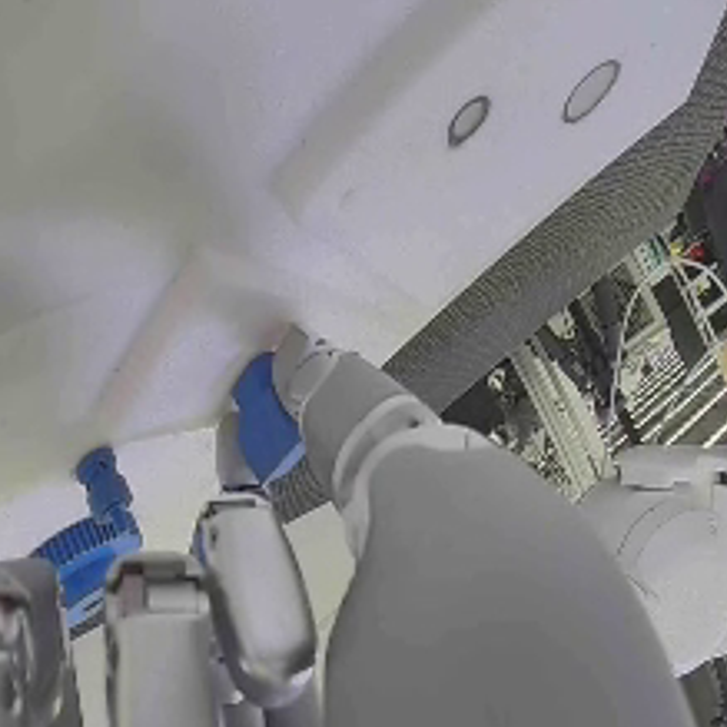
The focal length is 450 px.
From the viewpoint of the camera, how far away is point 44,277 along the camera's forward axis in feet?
0.228

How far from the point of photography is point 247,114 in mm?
77

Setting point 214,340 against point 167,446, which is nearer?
point 214,340

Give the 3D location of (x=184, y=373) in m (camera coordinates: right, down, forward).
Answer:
(-0.052, 0.001, 0.127)

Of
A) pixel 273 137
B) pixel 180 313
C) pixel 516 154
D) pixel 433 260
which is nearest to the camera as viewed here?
pixel 273 137

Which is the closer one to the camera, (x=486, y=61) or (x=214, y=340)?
(x=486, y=61)

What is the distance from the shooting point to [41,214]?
0.200ft

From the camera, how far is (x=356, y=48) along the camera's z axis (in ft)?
0.258

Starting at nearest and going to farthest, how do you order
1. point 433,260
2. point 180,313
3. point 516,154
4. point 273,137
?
point 273,137
point 180,313
point 516,154
point 433,260

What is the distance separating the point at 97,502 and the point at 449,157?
12.9cm

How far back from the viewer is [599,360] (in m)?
0.693

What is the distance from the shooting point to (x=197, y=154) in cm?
7.6

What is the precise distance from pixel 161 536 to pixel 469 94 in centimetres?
22.6

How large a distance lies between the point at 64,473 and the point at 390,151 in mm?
116

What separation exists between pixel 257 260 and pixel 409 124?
0.144 ft

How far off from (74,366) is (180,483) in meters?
0.110

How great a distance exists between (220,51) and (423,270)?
0.117 m

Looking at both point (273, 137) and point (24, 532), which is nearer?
point (273, 137)

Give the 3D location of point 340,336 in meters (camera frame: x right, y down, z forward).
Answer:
(-0.009, -0.008, 0.179)

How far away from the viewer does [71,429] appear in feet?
0.346

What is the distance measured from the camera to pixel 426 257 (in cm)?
16.3

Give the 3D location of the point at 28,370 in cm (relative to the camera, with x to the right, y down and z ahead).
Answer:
(-7.1, -0.3, 8.0)

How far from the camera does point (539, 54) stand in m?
0.100
